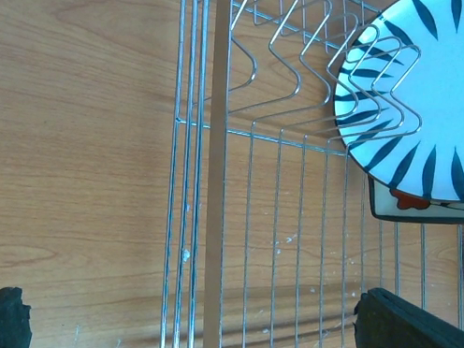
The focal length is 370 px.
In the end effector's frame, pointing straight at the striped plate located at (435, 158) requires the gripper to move down.
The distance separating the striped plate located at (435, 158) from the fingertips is 314 millimeters.
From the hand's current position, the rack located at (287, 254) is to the right.
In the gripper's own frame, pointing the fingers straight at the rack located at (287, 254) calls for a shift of 91 millimeters right and 139 millimeters down.
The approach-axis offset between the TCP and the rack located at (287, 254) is 214 millimeters.
